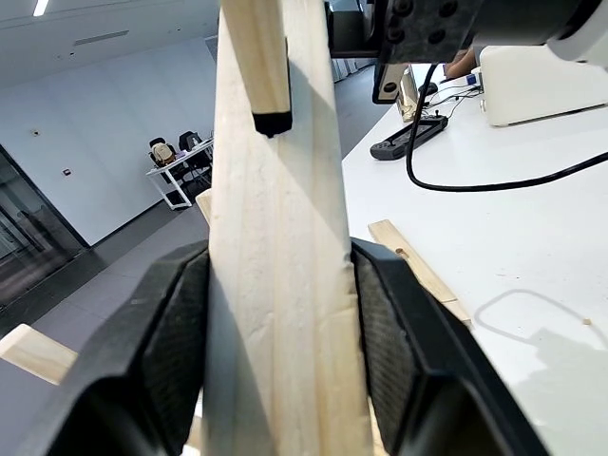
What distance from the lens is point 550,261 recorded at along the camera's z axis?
0.334m

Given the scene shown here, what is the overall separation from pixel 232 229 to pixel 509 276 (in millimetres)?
374

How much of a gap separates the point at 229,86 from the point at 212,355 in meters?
0.085

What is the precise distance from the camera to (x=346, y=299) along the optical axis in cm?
7.5

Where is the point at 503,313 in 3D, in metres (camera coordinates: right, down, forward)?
(0.218, 0.081, 0.307)

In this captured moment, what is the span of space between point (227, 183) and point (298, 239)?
2.9 cm

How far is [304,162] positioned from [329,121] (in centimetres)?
1.7

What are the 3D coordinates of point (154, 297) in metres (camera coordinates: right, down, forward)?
(-0.031, 0.013, 0.061)

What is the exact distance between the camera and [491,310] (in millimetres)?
318

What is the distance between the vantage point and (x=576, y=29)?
0.469 feet

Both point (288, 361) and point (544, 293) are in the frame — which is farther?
point (544, 293)

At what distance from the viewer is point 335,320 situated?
73mm

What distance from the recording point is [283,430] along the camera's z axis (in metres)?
0.070

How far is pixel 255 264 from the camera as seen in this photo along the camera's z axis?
79 mm

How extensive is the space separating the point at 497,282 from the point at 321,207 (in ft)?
1.148

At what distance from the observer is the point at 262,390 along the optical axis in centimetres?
7.1

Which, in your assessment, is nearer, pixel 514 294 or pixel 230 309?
pixel 230 309

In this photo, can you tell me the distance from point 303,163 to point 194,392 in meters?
0.067

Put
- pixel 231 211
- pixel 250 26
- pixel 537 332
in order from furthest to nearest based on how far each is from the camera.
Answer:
pixel 537 332
pixel 231 211
pixel 250 26

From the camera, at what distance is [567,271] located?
31.4 cm

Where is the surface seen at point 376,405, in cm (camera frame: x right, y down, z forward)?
(1.8, 3.8, 6.6)

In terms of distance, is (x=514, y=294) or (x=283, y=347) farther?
(x=514, y=294)

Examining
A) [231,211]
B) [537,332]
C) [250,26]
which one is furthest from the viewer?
[537,332]
